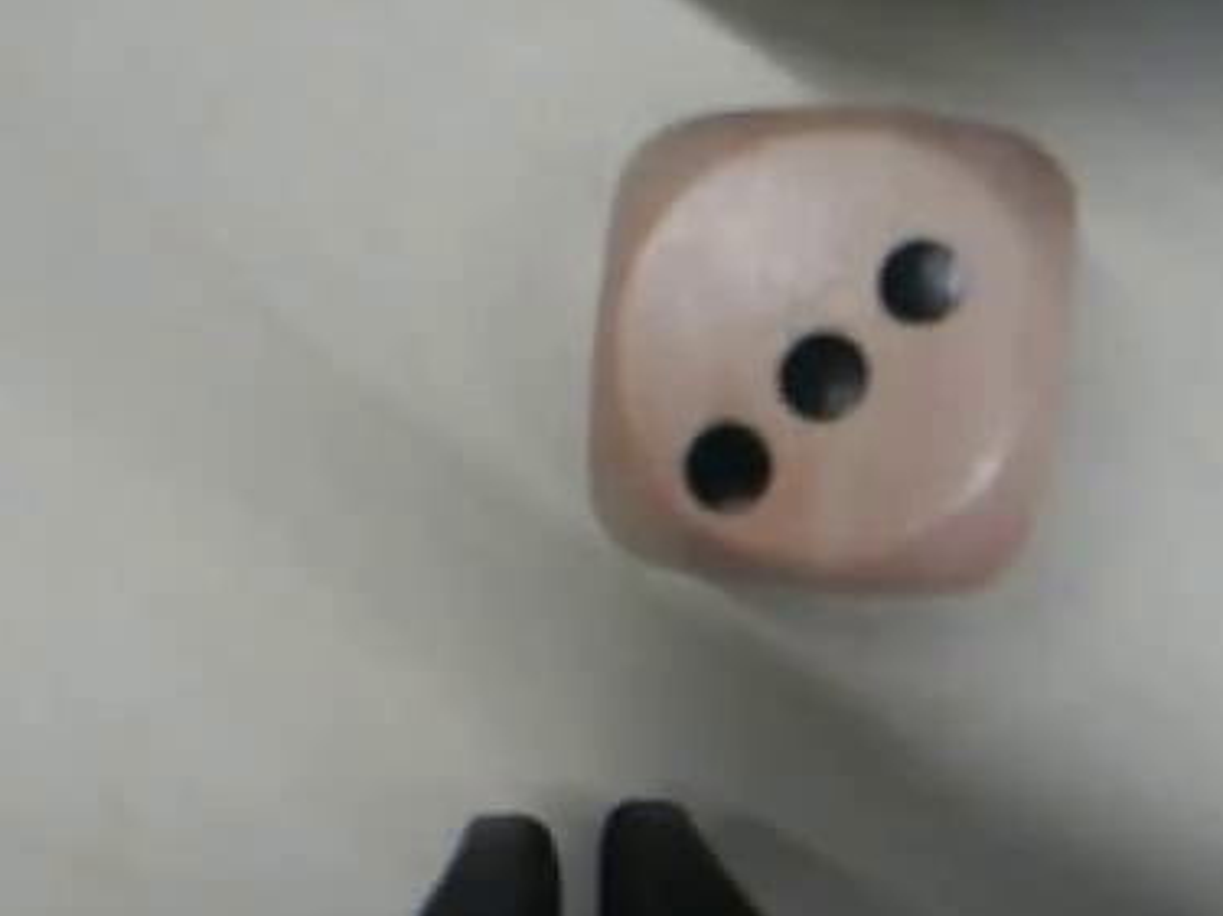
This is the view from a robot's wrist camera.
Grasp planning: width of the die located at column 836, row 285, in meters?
Around 0.029 m, I'd say.

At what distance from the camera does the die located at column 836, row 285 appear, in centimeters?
Somewhere near 10.2 cm.

